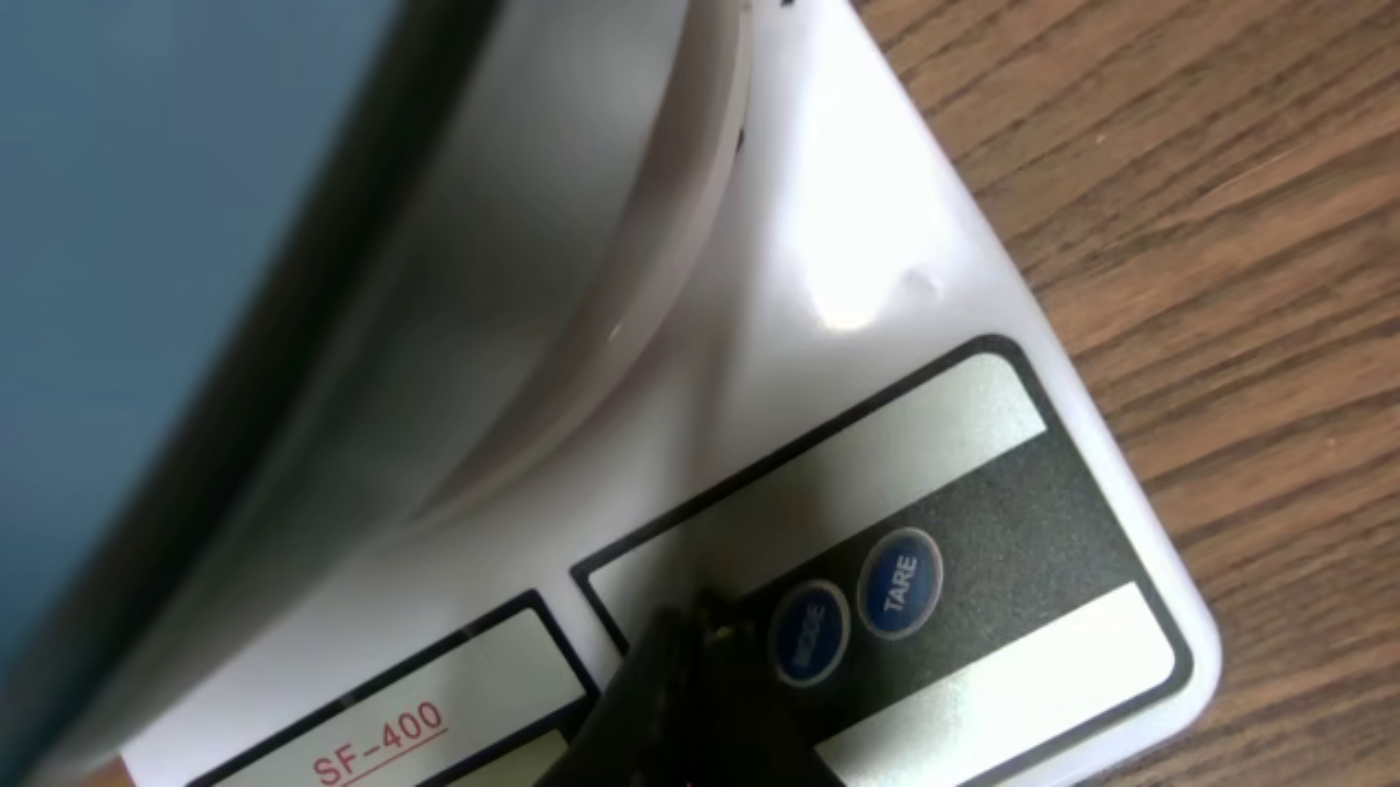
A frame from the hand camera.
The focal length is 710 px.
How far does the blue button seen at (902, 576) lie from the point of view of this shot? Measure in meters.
That's 0.096 m.
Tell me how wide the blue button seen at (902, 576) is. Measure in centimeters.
Something like 1.1 cm.
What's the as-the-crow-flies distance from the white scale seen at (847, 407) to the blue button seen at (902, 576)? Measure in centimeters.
roughly 2.4 cm
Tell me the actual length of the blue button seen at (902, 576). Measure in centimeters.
Best guess, 1.5 cm.
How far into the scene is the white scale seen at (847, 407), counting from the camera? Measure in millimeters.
I'd say 95 mm.
